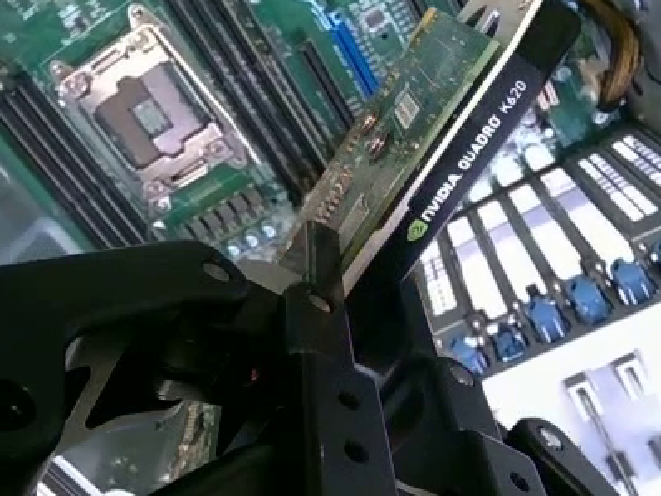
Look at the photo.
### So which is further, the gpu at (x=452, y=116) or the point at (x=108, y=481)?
The point at (x=108, y=481).

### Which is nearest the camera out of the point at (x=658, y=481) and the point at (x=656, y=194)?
The point at (x=656, y=194).

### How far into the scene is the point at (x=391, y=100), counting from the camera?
16.5 cm.

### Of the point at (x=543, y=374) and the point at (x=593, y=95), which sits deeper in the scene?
The point at (x=593, y=95).

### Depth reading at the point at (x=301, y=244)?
14.4 cm.

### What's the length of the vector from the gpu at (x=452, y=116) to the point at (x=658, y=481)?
51.7 cm.

